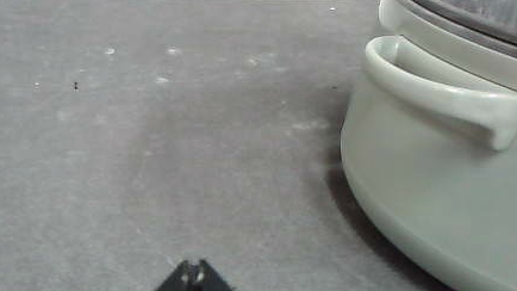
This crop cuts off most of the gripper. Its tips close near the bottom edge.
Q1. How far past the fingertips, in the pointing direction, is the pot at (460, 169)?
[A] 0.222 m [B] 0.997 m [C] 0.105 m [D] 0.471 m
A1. C

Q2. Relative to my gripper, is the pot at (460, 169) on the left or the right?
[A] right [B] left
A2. A

